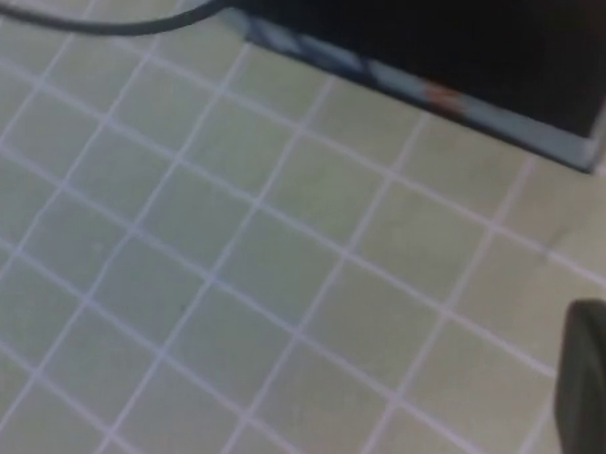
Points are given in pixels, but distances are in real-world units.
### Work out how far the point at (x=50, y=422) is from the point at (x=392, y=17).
Around 24.0 centimetres.

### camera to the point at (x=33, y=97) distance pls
43.9 centimetres, roughly.

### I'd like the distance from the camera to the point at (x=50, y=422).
The point at (x=50, y=422) sits about 37.9 centimetres away.

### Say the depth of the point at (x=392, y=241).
Looks like 33.4 centimetres.

